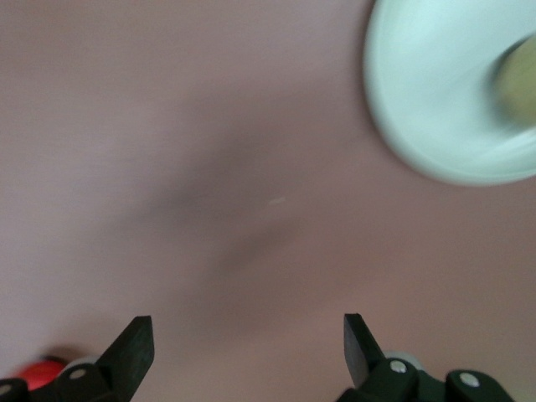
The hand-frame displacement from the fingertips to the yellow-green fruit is 21 cm to the right, 15 cm up and 11 cm forward.
